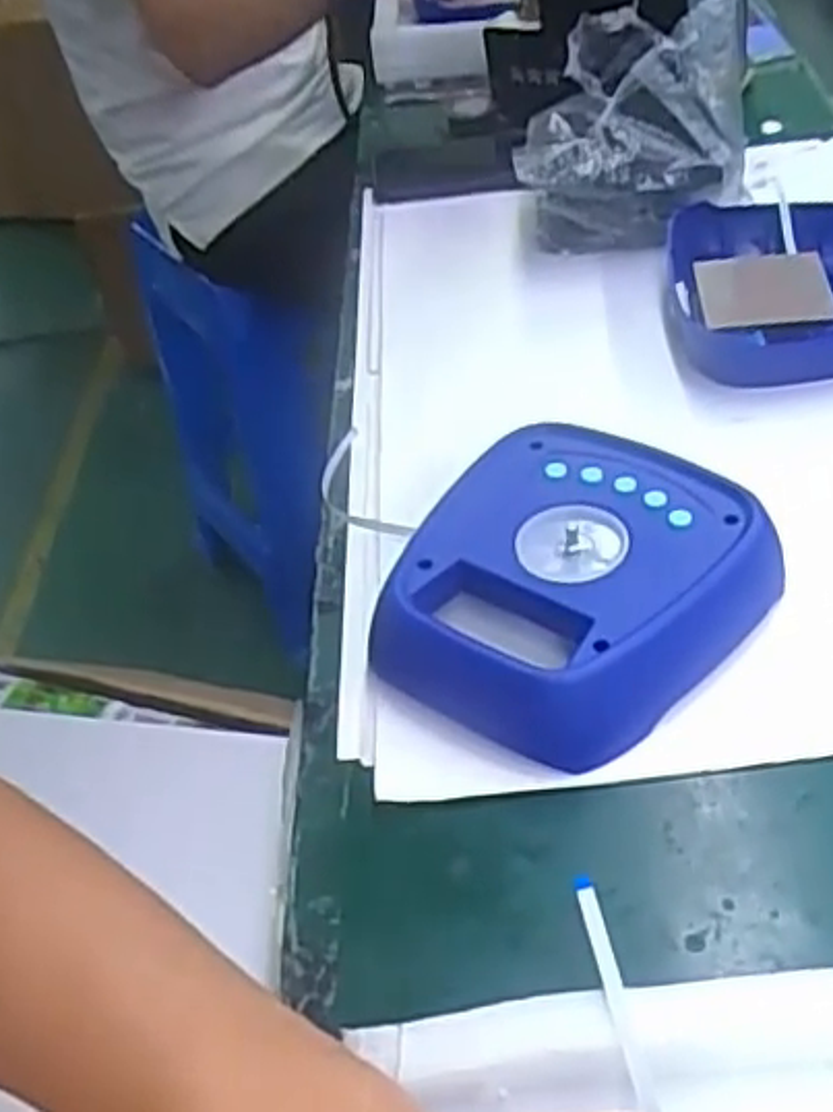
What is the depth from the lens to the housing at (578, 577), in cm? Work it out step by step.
Opposite edges: (431, 509), (717, 667)
Real span parallel to the image plane: about 15.5 cm
Span in pixels = sqrt((717 - 431)^2 + (667 - 509)^2) = 327 px
Focal length: about 1170 px
Depth = focal length * real span / span in pixels = 1170 * 15.5 / 327 = 55.5 cm
